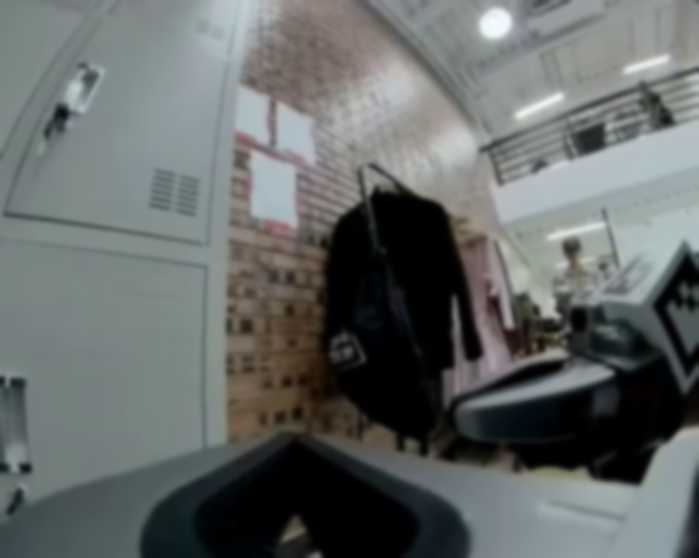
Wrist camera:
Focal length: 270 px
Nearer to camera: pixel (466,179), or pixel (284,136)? pixel (284,136)
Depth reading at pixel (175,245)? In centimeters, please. 30.3
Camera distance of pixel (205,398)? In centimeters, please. 28.5
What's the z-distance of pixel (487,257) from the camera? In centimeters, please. 138.3
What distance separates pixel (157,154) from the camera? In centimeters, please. 30.4
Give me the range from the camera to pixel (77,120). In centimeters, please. 22.1
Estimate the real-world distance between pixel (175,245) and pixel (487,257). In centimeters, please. 143.2
